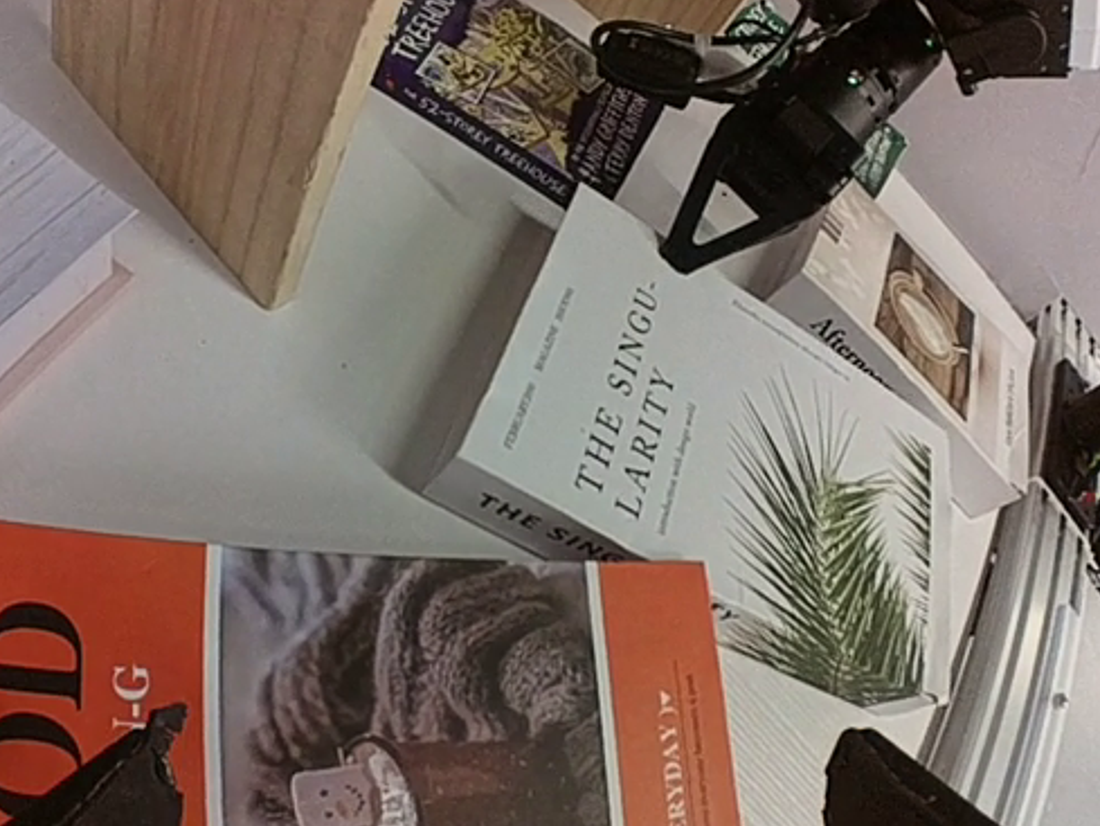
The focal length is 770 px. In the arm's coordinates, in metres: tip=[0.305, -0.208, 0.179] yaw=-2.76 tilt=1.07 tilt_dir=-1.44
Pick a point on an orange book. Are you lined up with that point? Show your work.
Orange book: pixel (430, 750)
Spot straight below the gripper: (317, 800)
Error right in the image ≈ 0.033 m
Error up in the image ≈ 0.019 m
Image right, in the arm's axes = (cos(yaw), sin(yaw)) = (cos(-2.76), sin(-2.76)) = (-0.928, -0.372)
Image up, in the arm's axes = (-sin(yaw), cos(yaw)) = (0.372, -0.928)
Move = error right · image right + error up · image up = 0.033 · (-0.928, -0.372) + 0.019 · (0.372, -0.928) = (-0.024, -0.030) m
New position = tip + move = (0.305, -0.208) + (-0.024, -0.030) = (0.281, -0.238) m
Length of the move = √((-0.024)² + (-0.030)²) = 0.038 m
Lined up (within 0.02 m)? 0.038 ≥ 0.02, so no
